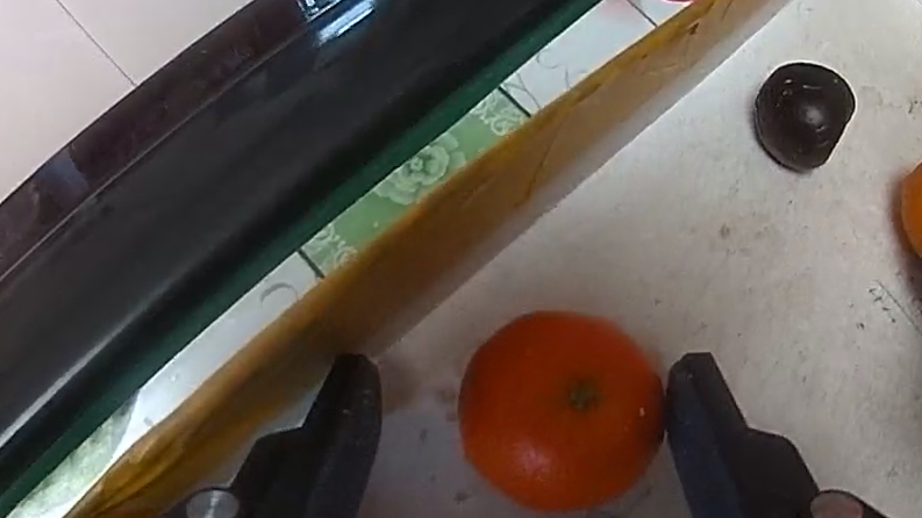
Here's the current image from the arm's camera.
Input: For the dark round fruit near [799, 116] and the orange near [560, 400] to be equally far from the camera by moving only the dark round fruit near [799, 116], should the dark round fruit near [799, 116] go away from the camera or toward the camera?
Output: toward the camera
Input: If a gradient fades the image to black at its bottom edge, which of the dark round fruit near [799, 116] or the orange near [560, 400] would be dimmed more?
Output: the orange
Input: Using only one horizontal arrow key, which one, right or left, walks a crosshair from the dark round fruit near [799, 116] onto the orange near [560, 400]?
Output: left
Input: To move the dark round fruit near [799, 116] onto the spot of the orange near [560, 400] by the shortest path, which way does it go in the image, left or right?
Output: left
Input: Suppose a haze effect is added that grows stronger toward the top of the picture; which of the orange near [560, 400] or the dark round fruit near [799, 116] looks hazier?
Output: the dark round fruit
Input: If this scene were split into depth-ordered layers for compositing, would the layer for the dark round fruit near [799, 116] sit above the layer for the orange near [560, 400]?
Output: no
